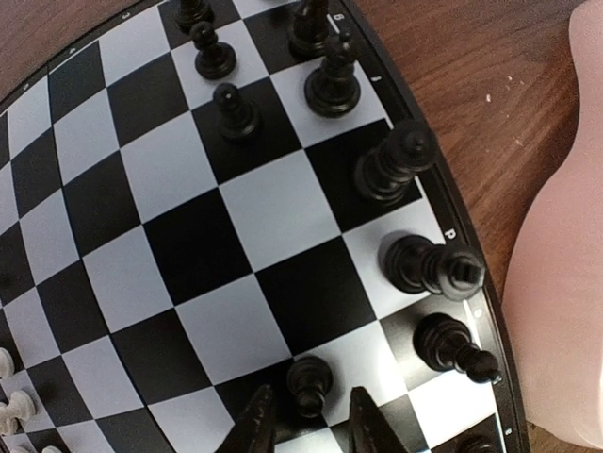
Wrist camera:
**What depth would a depth sensor at the camera report for the spot at [568, 151]?**
It's roughly 12.5 cm from the lens.

**The spot at [251, 394] to the spot at [260, 43], how far?**
roughly 13.0 cm

**What is the depth value of the spot at [92, 256]?**
I'd estimate 10.2 cm.

**distance camera the spot at [251, 394]**
Maybe 10.2 cm.

**Depth reading at the spot at [260, 43]?**
Its depth is about 10.6 cm.

**Which is the more faraway one, the spot at [421, 41] or the spot at [552, 322]?**
My answer is the spot at [421, 41].

**what's the real distance the spot at [112, 366] to the spot at [421, 41]**
They're about 19.4 cm apart.

**Could you estimate how far the spot at [112, 366] is from the camera?**
10.1 cm, roughly.

